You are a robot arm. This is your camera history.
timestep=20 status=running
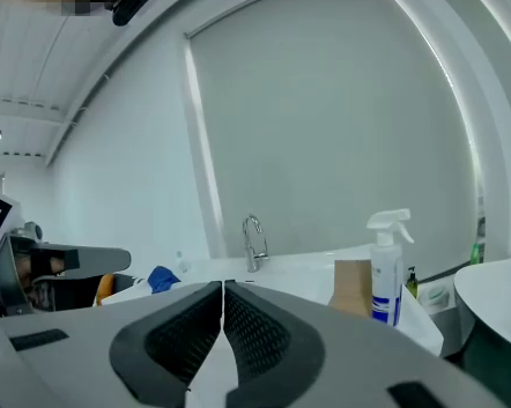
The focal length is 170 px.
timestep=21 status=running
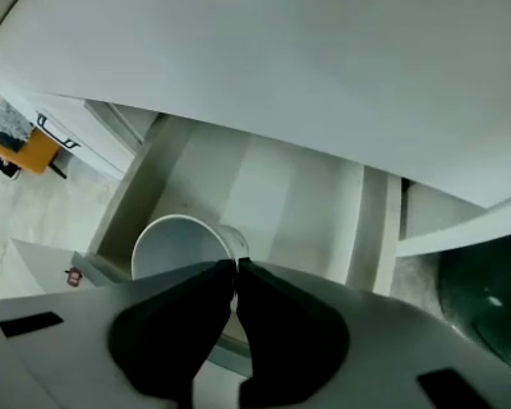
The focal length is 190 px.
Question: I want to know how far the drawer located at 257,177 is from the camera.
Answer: 0.229 meters

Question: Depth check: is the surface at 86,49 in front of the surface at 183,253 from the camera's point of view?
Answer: yes

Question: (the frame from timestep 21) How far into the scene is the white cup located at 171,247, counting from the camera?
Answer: 0.139 meters

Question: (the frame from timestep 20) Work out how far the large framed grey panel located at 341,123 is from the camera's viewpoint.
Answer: 0.838 meters

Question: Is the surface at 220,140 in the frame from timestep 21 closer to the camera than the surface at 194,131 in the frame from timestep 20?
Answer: yes

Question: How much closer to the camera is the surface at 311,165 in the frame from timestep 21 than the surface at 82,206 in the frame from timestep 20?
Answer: 1.247 meters

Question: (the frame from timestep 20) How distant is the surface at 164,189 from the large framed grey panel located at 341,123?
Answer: 1.086 meters

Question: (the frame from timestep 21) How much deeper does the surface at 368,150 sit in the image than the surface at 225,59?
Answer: 0.021 meters

